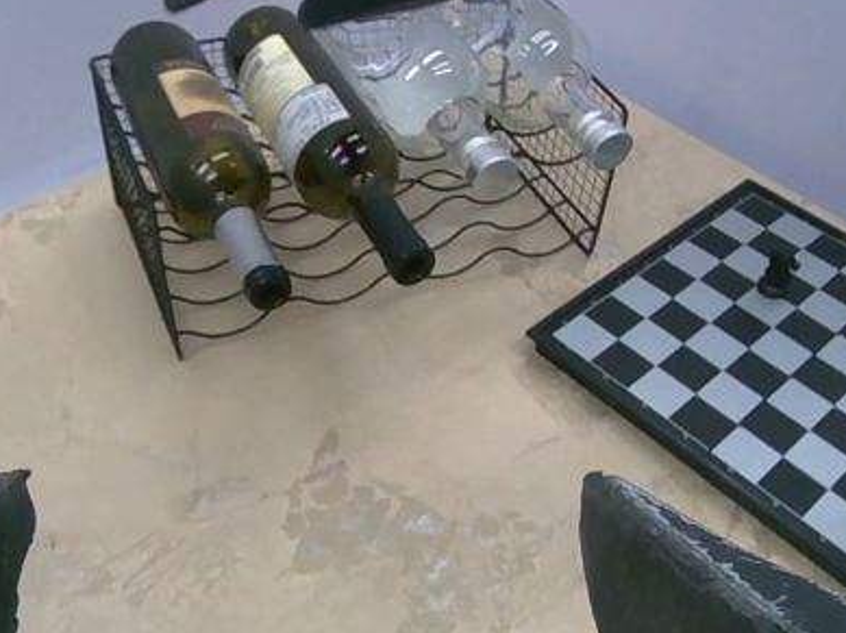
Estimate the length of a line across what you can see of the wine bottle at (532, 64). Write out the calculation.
True span ≈ 8.0 cm
Endpoints: (486, 87), (582, 40)
Span in the image = √((582 − 486)² + (87 − 40)²) = 107 px
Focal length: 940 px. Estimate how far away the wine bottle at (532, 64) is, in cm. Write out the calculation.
Distance = focal length × true span ÷ span in the image = 940 × 8.0 ÷ 107 = 70.3 cm
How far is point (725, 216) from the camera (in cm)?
83.0
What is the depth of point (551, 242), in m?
0.822
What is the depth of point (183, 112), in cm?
62.2
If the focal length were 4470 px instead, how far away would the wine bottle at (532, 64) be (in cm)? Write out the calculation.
Distance = focal length × true span ÷ span in the image = 4470 × 8.0 ÷ 107 = 334.2 cm
